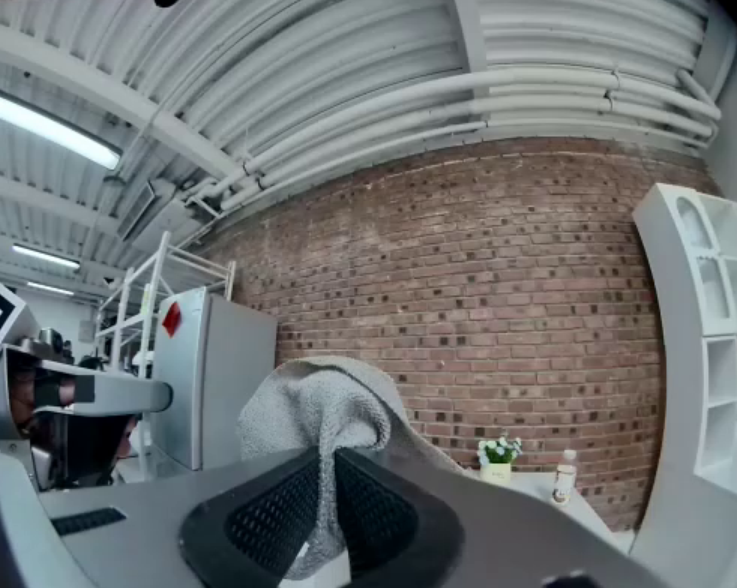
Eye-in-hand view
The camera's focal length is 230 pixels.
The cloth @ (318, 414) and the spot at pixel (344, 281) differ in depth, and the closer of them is the cloth @ (318, 414).
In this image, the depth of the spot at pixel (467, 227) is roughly 1.2 m.
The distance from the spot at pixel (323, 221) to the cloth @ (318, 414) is 1.6 m.
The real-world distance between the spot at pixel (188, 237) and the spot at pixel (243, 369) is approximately 1.9 m.
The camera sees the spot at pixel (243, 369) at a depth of 1.0 m.
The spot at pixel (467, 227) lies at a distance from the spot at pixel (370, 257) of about 0.6 m.
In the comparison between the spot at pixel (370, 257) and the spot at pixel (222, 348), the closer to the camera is the spot at pixel (222, 348).
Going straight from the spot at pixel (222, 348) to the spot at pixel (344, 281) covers 0.8 m.
